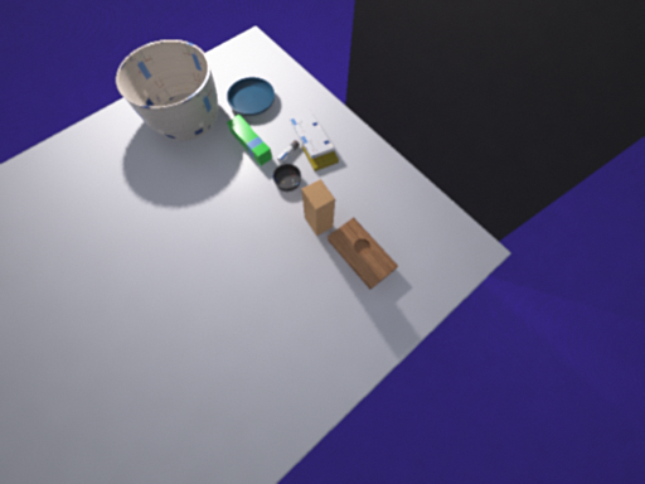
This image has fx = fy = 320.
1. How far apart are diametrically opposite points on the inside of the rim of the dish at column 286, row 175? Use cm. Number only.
4.8
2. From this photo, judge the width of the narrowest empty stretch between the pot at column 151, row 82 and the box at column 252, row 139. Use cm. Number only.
2.8
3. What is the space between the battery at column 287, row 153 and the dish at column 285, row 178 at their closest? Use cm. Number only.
1.0
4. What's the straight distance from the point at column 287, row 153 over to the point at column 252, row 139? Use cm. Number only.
6.6
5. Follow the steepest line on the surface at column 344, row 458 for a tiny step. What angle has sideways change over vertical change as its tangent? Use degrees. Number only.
90
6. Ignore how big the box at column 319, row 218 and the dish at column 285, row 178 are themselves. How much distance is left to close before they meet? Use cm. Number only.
5.4
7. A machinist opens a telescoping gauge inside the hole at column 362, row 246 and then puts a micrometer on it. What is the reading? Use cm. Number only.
2.8
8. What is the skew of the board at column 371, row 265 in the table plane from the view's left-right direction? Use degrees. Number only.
52
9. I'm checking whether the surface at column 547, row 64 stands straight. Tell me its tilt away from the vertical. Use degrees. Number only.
0
